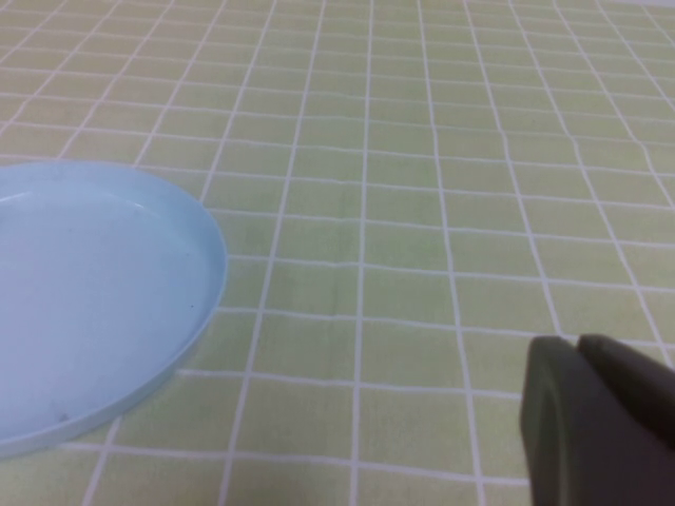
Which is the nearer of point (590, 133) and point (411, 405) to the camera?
point (411, 405)

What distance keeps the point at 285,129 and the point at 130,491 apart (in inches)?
11.13

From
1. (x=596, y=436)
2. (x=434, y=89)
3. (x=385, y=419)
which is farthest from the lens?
(x=434, y=89)

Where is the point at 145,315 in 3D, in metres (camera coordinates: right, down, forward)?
(-0.094, 0.024, 0.316)

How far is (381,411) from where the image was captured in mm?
284

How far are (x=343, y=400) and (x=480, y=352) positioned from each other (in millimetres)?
74

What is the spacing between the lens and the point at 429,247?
371mm

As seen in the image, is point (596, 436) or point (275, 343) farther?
point (275, 343)

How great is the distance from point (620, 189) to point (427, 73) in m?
0.19

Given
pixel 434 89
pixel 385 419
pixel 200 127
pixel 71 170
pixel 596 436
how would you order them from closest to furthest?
pixel 596 436 → pixel 385 419 → pixel 71 170 → pixel 200 127 → pixel 434 89

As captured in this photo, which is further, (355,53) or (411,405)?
(355,53)

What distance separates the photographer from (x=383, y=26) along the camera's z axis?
607 millimetres

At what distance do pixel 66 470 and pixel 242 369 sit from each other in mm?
82

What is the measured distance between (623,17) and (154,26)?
0.47 meters

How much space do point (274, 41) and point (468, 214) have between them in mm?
271

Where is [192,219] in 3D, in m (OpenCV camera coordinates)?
(-0.080, -0.026, 0.360)

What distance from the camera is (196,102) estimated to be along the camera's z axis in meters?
0.48

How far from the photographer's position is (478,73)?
0.55 metres

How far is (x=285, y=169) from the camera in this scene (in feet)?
1.38

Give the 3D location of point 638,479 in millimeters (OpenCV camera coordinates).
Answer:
(33, 23, 71)

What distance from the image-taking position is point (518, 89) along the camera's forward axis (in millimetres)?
529

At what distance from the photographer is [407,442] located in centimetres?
27.3

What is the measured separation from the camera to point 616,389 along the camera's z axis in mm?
95
